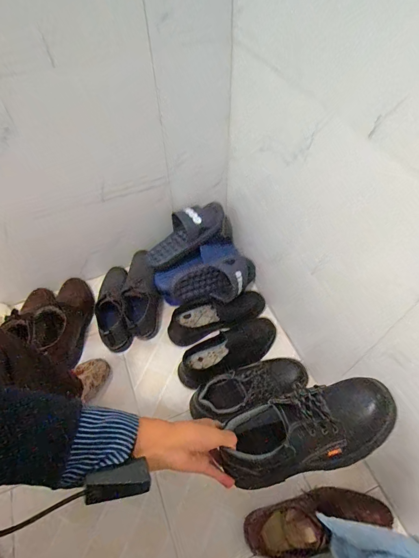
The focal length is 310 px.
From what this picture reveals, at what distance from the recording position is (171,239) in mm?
867

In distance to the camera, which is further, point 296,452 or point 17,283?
point 17,283

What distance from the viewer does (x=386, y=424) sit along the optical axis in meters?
0.474

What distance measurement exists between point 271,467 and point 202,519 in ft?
0.980

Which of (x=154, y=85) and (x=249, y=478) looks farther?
(x=154, y=85)

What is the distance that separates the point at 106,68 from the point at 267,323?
0.680 metres

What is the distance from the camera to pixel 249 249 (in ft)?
2.986

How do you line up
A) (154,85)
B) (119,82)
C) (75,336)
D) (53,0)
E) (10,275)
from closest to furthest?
(53,0) → (119,82) → (154,85) → (75,336) → (10,275)

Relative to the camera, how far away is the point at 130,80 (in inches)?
22.74

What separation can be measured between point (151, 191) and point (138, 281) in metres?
0.245

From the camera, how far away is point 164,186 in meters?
0.843

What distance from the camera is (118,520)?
2.125 feet

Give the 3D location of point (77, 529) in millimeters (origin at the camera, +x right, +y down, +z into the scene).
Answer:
(-268, 509, 632)

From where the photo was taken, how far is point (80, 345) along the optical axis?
2.718 ft

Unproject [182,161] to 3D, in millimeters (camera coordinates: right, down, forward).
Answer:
(-70, -308, 812)

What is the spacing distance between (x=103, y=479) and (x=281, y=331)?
0.606 m

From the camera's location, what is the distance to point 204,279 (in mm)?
821

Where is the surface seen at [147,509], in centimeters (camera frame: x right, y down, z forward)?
(-13.2, 48.9, 65.9)

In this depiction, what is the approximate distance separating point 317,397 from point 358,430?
0.069m

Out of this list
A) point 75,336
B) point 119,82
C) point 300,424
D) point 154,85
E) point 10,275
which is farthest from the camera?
point 10,275

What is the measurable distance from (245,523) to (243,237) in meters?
0.679

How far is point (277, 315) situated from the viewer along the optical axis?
88.6 centimetres

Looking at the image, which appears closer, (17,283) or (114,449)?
(114,449)
